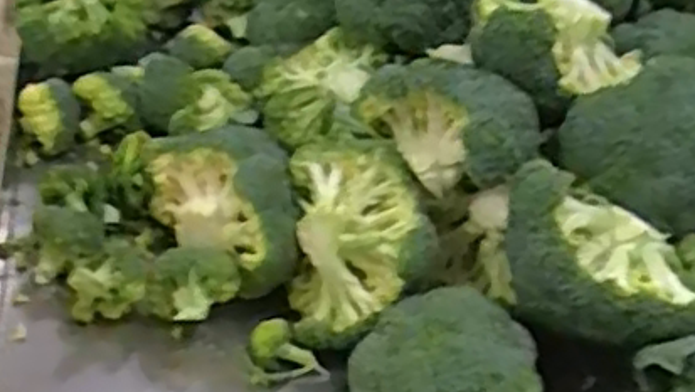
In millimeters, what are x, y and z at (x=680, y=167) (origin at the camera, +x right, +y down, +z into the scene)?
(220, -19, 662)

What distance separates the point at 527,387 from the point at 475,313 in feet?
0.181

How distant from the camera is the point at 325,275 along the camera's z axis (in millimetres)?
705

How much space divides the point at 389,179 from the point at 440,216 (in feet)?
0.244

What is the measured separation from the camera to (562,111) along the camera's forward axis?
71.3 centimetres

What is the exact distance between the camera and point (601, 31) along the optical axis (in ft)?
2.420

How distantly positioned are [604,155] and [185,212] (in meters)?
0.303

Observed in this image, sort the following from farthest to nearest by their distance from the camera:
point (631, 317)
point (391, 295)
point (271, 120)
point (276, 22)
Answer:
1. point (276, 22)
2. point (271, 120)
3. point (391, 295)
4. point (631, 317)

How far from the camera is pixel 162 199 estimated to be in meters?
0.770

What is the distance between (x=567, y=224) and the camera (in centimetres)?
63.5

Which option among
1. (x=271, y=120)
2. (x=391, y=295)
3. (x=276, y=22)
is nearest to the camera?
(x=391, y=295)

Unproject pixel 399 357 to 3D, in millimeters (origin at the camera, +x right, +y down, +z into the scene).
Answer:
(32, 101, 625)

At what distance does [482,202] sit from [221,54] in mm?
320

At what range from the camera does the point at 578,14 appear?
0.721 meters

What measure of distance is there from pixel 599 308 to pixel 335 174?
0.694ft

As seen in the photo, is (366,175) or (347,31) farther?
(347,31)

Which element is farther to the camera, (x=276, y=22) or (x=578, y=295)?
(x=276, y=22)

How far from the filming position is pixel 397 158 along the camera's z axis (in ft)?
2.289

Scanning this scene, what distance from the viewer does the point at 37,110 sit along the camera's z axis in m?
0.844

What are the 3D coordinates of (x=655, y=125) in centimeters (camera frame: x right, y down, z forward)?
(20.4, -4.7, 66.3)

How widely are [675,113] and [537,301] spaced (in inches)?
6.15

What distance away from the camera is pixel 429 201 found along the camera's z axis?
0.746m
